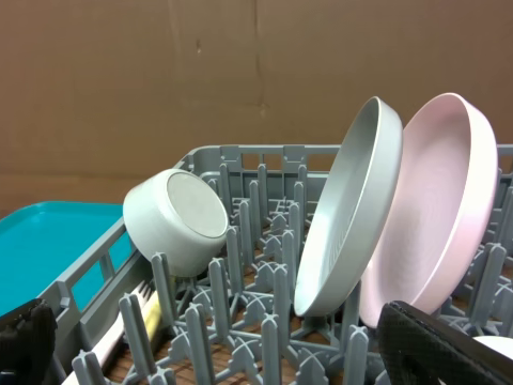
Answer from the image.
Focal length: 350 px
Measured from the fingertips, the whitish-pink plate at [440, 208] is 233 millimeters away.
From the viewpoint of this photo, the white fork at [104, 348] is 287 millimeters away.
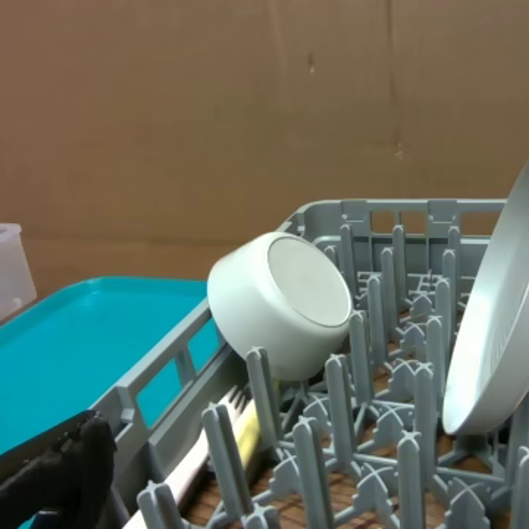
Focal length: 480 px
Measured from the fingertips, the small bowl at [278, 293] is 229 millimeters away.
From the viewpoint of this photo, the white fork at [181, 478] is 286 millimeters away.
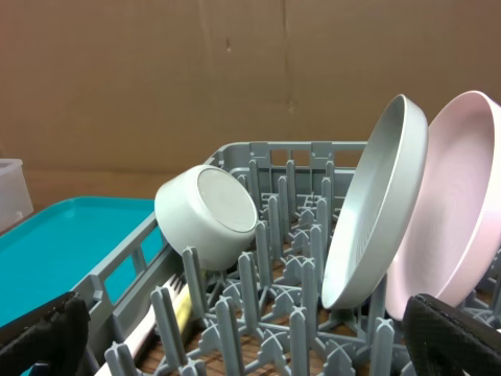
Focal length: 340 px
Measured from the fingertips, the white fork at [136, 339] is 233 millimeters away.
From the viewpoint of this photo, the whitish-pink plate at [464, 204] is 256 millimeters away.
